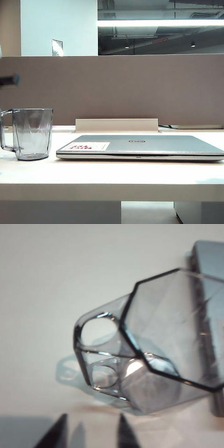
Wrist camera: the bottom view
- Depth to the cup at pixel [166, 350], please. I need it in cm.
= 22.3
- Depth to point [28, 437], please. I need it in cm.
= 17.6
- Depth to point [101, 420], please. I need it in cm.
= 18.5
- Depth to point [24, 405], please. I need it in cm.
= 18.9
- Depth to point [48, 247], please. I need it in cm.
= 29.6
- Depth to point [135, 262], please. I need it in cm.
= 28.9
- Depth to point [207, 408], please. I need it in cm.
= 19.5
